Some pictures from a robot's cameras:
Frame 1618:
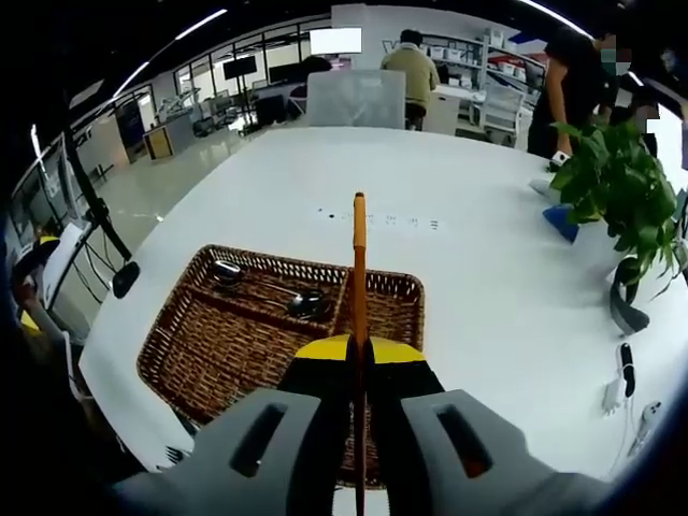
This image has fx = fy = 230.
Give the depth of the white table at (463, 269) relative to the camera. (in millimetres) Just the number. 351
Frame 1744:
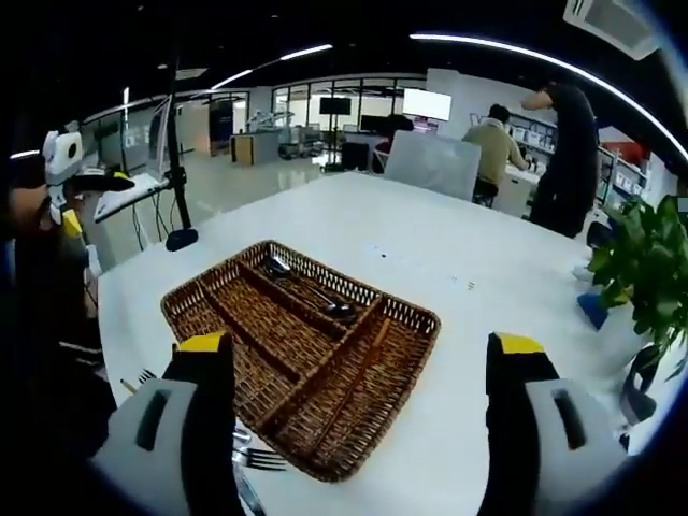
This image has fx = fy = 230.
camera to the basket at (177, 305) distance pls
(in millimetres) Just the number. 277
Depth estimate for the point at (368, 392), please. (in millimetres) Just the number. 227
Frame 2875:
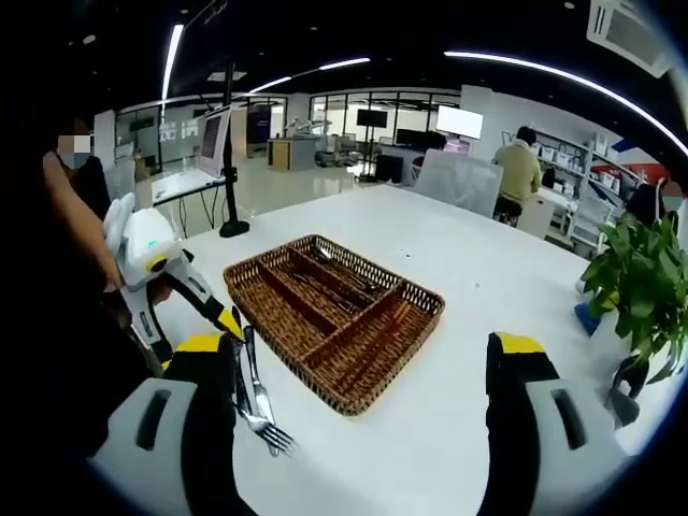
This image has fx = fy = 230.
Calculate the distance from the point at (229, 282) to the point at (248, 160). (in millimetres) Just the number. 6484
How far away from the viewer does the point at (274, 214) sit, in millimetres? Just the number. 781
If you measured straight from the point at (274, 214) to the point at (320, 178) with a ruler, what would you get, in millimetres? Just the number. 3929
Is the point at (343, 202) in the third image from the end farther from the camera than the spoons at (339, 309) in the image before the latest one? Yes.
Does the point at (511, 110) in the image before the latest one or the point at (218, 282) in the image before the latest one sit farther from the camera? point at (511, 110) in the image before the latest one
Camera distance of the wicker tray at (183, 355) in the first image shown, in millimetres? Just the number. 226
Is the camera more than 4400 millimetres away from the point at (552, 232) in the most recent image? No.
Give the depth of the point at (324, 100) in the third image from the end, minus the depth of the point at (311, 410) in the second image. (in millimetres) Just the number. 676
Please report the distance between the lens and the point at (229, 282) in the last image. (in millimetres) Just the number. 365
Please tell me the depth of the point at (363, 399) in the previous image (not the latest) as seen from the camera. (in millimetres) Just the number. 219
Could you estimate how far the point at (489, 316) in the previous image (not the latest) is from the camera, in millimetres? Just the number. 352
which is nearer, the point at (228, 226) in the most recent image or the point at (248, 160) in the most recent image point at (228, 226) in the most recent image
